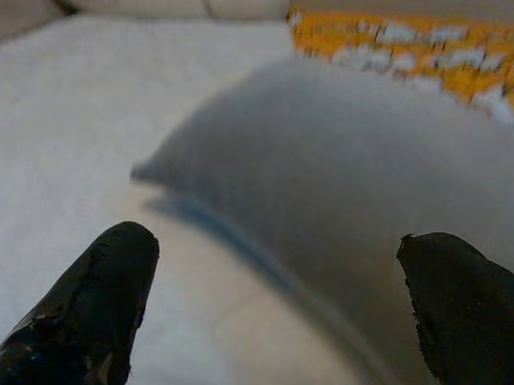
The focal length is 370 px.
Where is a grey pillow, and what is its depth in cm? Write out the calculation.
Pixel: (330, 162)
Opposite edges: (306, 290), (457, 105)
Apparent size = sqrt((457 - 306)**2 + (290 - 105)**2) = 239 px
True size ~ 17.5 cm
Distance from the camera = focal length * true size / apparent size = 370 * 17.5 / 239 = 27.1 cm
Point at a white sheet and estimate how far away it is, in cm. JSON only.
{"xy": [67, 103], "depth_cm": 62.1}
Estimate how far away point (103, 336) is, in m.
0.07
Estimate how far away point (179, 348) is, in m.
0.28
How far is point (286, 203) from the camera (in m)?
0.26
